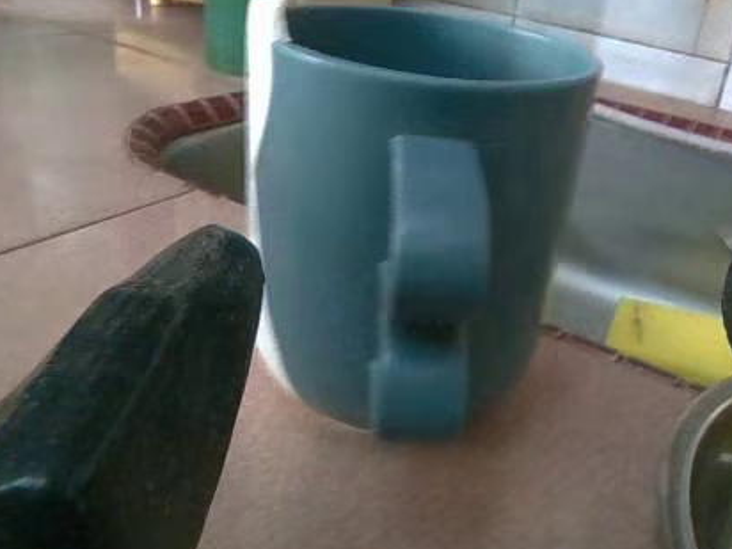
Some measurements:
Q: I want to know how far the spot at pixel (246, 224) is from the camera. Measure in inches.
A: The spot at pixel (246, 224) sits about 11.2 inches away.
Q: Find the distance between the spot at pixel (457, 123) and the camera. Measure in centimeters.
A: It's about 12.6 centimeters away.
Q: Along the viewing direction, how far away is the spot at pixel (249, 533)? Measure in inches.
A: Its depth is about 6.1 inches.
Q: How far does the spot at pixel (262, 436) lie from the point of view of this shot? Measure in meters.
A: Its depth is about 0.180 meters.
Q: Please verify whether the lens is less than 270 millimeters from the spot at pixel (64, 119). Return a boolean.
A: false
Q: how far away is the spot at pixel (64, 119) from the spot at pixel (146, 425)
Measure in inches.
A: Around 13.7 inches.
